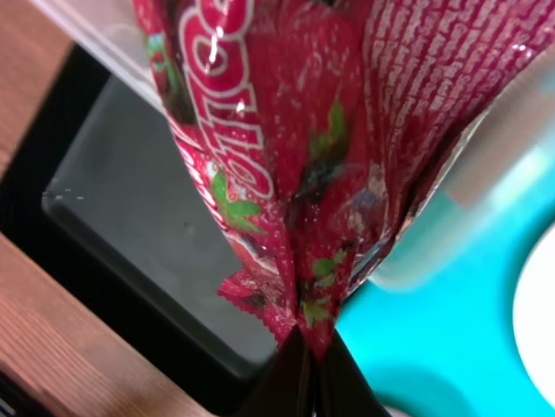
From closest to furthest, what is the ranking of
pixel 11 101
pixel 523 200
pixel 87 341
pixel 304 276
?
pixel 304 276
pixel 523 200
pixel 11 101
pixel 87 341

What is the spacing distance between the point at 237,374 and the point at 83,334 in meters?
0.160

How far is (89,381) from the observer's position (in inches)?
15.49

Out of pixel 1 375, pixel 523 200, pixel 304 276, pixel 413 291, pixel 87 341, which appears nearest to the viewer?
pixel 304 276

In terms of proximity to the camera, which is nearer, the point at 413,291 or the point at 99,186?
the point at 413,291

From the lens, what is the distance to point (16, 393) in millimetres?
413

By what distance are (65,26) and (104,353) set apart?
295 mm

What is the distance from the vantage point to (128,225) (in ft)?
1.127

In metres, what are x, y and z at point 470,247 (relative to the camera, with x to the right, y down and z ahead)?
(0.144, 0.029, 0.268)

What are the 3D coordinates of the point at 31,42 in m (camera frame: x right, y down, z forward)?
(-0.206, -0.140, 0.339)

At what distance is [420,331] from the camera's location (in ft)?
0.951

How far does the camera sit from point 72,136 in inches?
13.46

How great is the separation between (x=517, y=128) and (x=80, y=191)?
0.355 metres

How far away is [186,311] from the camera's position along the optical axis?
0.345 m

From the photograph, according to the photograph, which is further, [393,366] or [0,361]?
[0,361]

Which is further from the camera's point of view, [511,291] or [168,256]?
[168,256]

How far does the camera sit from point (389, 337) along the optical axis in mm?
298

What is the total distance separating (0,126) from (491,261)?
43.2cm

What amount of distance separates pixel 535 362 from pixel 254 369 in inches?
8.89

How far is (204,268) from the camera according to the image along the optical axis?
332mm

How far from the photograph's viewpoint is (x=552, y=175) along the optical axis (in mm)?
245

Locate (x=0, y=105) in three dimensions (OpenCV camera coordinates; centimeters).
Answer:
(-24.4, -9.1, 35.8)

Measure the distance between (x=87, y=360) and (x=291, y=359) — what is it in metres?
0.387
